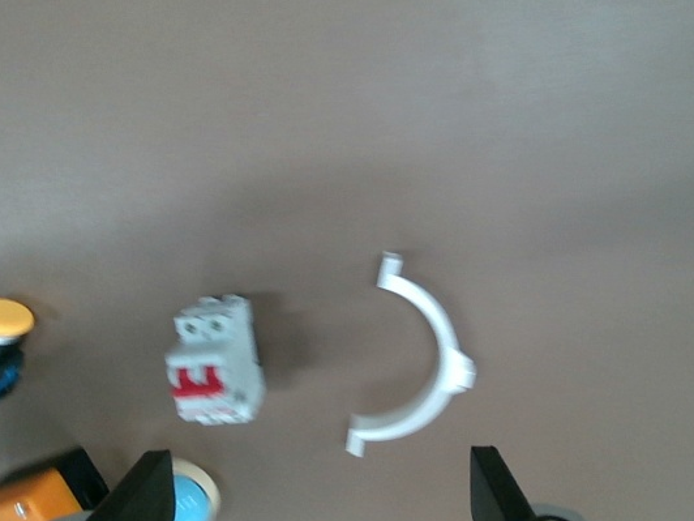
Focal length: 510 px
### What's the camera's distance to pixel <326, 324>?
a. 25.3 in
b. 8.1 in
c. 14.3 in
c.

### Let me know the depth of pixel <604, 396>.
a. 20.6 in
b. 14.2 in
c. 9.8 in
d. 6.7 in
b.

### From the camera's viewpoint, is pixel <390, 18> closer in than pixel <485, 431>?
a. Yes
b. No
a.

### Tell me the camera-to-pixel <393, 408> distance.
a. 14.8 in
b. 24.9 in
a.

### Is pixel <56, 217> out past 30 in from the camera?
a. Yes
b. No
b.

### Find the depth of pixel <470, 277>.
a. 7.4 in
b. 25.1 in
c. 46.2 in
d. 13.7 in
d.

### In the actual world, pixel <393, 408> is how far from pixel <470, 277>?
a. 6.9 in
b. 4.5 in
b.

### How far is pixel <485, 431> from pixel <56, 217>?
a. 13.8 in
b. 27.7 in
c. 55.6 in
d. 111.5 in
a.

